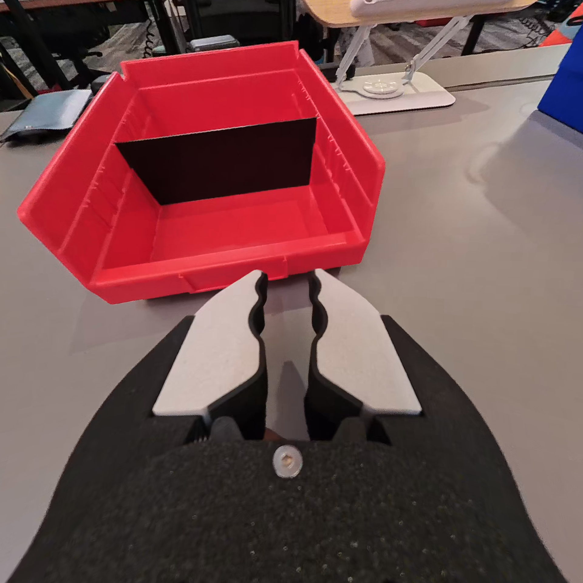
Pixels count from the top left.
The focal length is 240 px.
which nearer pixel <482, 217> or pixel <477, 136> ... Pixel <482, 217>.
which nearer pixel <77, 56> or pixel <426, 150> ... Pixel <426, 150>.
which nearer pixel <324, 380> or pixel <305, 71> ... Pixel <324, 380>.
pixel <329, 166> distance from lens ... 22.9cm.
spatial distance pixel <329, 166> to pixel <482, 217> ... 17.7cm.
